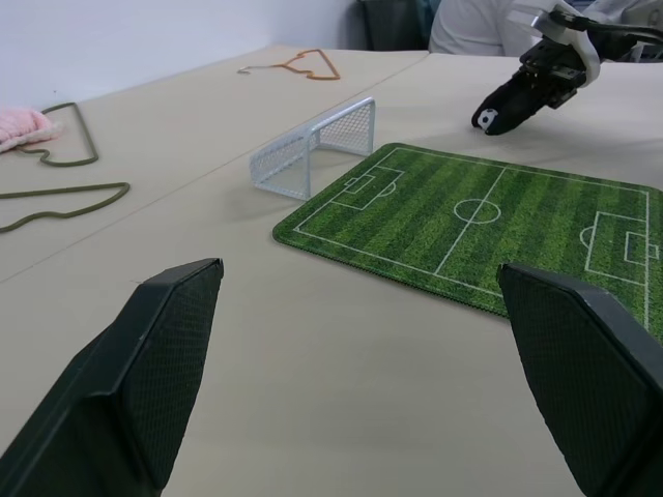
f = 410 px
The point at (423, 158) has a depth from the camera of 15.1 in.
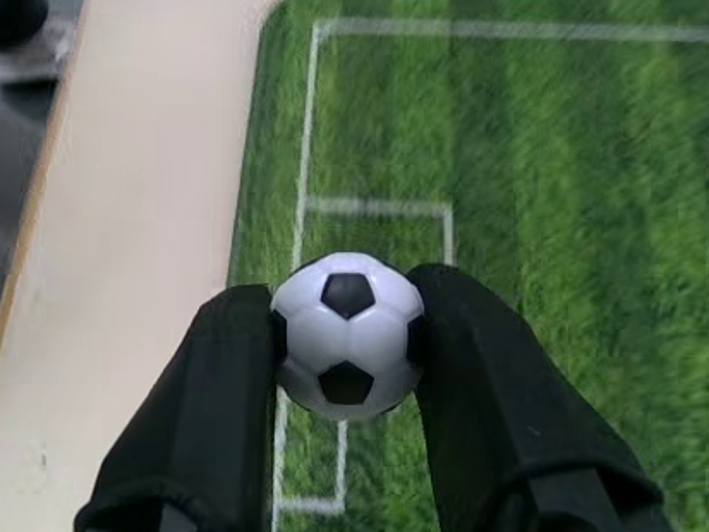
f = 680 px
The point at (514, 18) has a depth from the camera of 6.5 in.
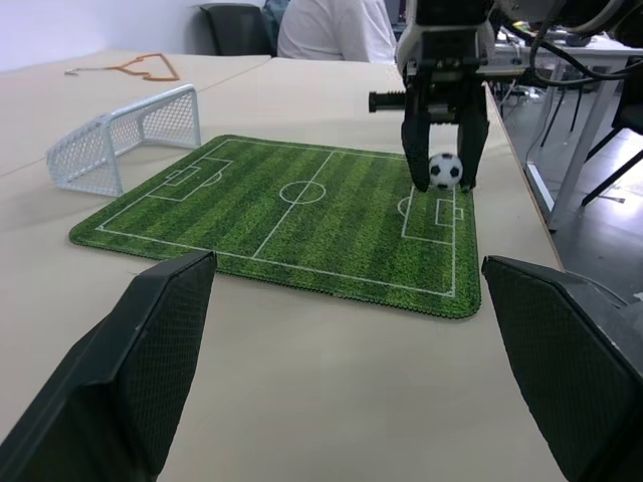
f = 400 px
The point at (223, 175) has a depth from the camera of 12.3 in.
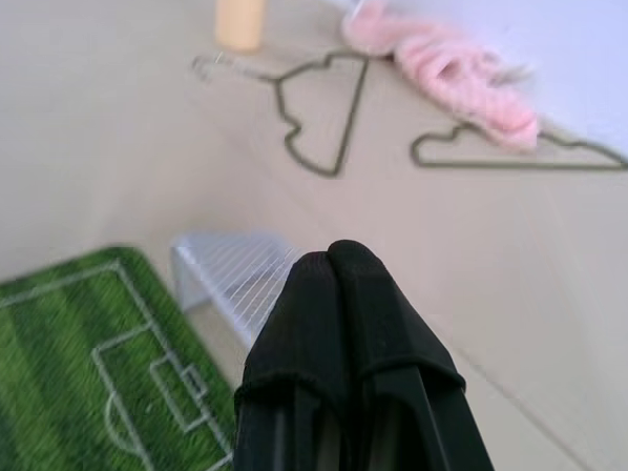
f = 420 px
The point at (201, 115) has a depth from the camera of 15.2 in.
